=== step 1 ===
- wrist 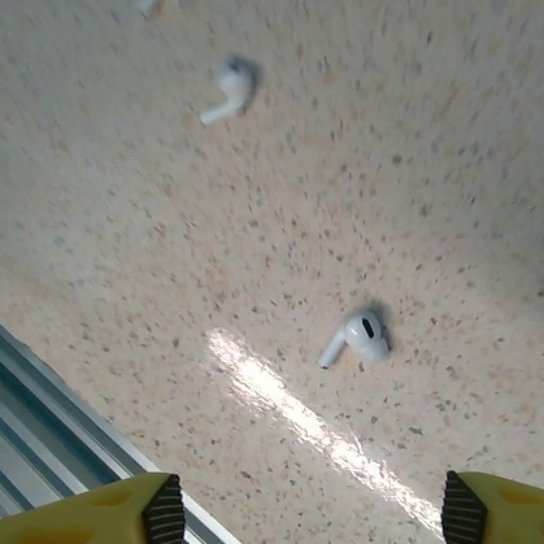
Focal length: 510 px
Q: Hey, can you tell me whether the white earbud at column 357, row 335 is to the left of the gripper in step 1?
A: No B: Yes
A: A: No
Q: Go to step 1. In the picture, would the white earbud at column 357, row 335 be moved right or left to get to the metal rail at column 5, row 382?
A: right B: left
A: B: left
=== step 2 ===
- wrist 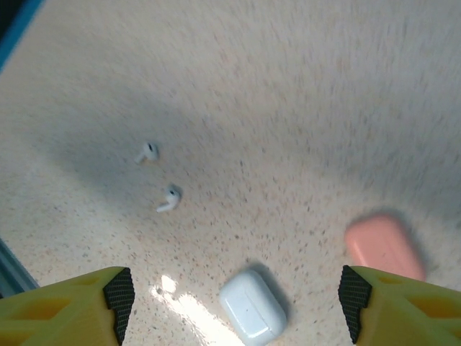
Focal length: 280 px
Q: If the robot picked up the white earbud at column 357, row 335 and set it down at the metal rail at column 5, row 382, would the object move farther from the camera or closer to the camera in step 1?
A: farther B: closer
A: A: farther
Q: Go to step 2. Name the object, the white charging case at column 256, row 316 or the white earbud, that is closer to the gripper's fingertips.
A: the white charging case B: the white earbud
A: A: the white charging case
